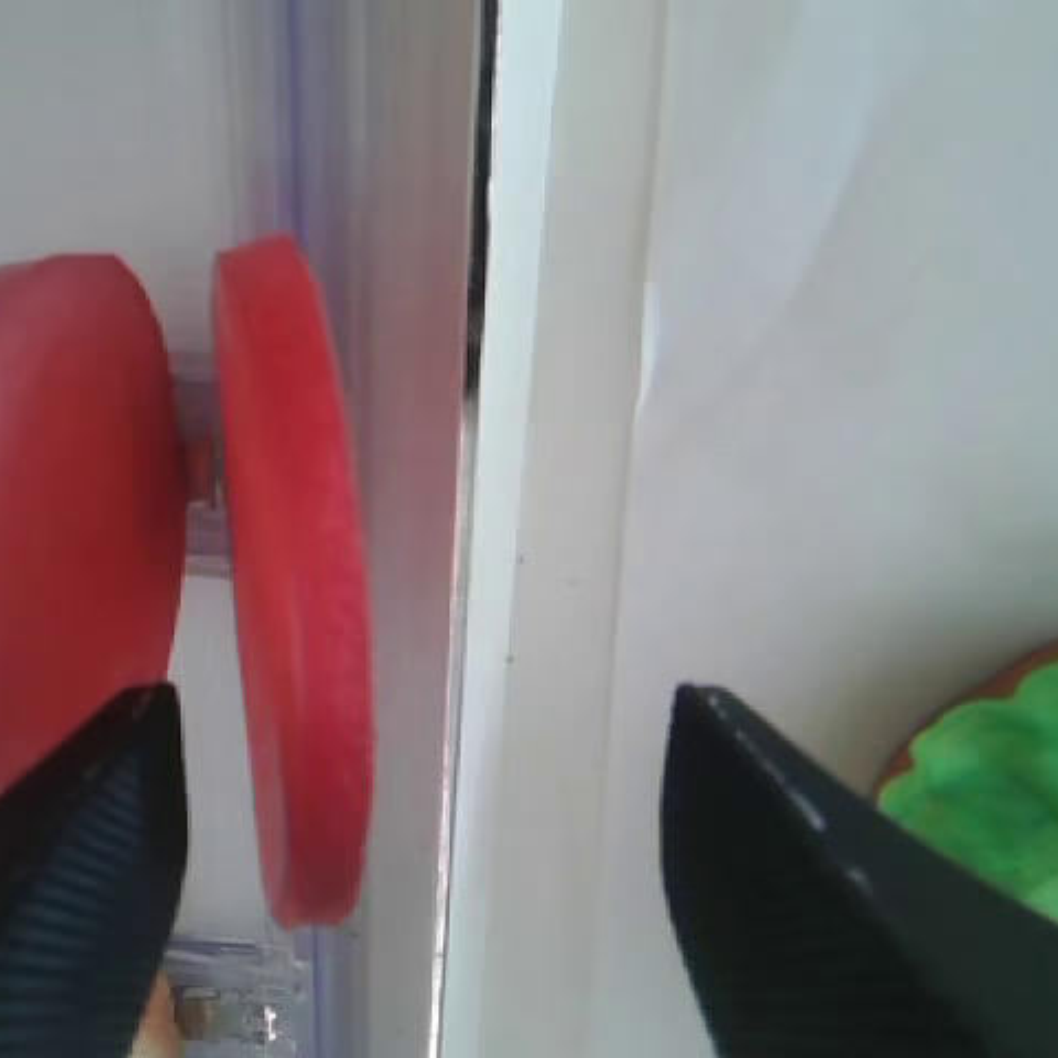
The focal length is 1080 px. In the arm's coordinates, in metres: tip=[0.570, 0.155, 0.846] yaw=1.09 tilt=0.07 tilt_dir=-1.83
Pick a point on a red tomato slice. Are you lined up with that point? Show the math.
Red tomato slice: pixel (294, 512)
Where the gripper would land: (443, 506)
Gap right in the image: about -0.011 m
Gap up in the image: about 0.032 m
Image right, in the arm's axes = (cos(yaw), sin(yaw)) = (cos(1.09), sin(1.09)) = (0.462, 0.887)
Image up, in the arm's axes = (-sin(yaw), cos(yaw)) = (-0.887, 0.462)
Move = gap right * image right + gap up * image up = -0.011 * (0.462, 0.887) + 0.032 * (-0.887, 0.462) = (-0.033, 0.005) m
New position = tip + move = (0.570, 0.155) + (-0.033, 0.005) = (0.537, 0.160) m
Length of the move = sqrt((-0.033)^2 + 0.005^2) = 0.033 m
Lined up (within 0.02 m)? 0.033 >= 0.02, so no
